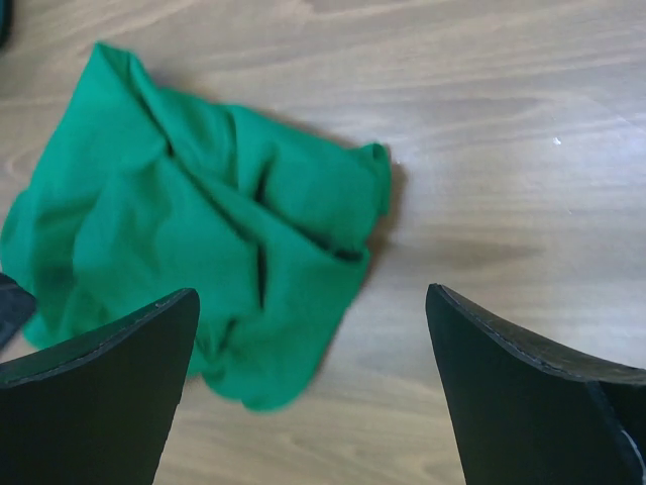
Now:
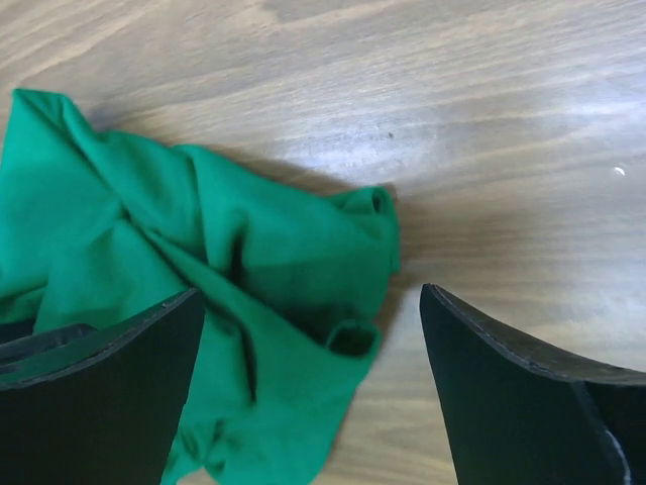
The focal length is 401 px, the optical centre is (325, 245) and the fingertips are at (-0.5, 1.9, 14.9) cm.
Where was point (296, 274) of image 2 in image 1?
[308, 198]
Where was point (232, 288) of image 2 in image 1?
[255, 208]
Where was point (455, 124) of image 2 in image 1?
[441, 100]
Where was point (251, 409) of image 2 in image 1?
[259, 313]
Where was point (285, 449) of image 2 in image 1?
[278, 362]
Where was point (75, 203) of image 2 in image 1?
[129, 139]
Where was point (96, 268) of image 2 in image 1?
[140, 194]
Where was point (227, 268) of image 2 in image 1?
[253, 192]
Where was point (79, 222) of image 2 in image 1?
[130, 154]
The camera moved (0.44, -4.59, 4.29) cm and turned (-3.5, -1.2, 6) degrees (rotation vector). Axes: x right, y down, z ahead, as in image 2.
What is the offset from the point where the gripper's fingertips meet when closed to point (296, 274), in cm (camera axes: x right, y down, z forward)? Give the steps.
Match in image 1: (308, 198)
Lens distortion: small
Without the rotation = (308, 198) rotated by (3.5, 1.2, -6) degrees = (310, 175)
Parallax in y = 175 - 274 = -99 px
Pixels from centre = 175 - 245 = -70 px
Depth = (focal length * move down - pixels from centre * move ahead) / parallax = (401 * (-4.59) - (-70) * 4.29) / (-99) = (-1840.59 - (-300.3)) / (-99) = -1540.29 / (-99) = 15.6 cm
Right of the camera = (x - centre x) * depth / focal length = (296 - 325) * 15.6 / 401 = -1.1 cm
Down from the camera = (y - centre y) * depth / focal length = (274 - 245) * 15.6 / 401 = 1.1 cm
Offset = (right, down, depth) - fingertips = (-1.1, 1.1, 15.6) - (-0.5, 1.9, 14.9) = (-0.6, -0.8, 0.7) cm
Between the fingers? maybe
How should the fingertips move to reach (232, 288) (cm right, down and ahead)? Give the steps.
Match in image 1: (255, 208)
Lens distortion: small
Without the rotation = (255, 208) rotated by (3.5, 1.2, -6) degrees = (258, 190)
Parallax in y = 190 - 288 = -98 px
Pixels from centre = 190 - 245 = -55 px
Depth = (focal length * move down - pixels from centre * move ahead) / parallax = (401 * (-4.59) - (-55) * 4.29) / (-98) = (-1840.59 - (-235.95)) / (-98) = -1604.64 / (-98) = 16.4 cm
Right of the camera = (x - centre x) * depth / focal length = (232 - 325) * 16.4 / 401 = -3.8 cm
Down from the camera = (y - centre y) * depth / focal length = (288 - 245) * 16.4 / 401 = 1.8 cm
Offset = (right, down, depth) - fingertips = (-3.8, 1.8, 16.4) - (-0.5, 1.9, 14.9) = (-3.3, -0.1, 1.5) cm
Between the fingers? maybe
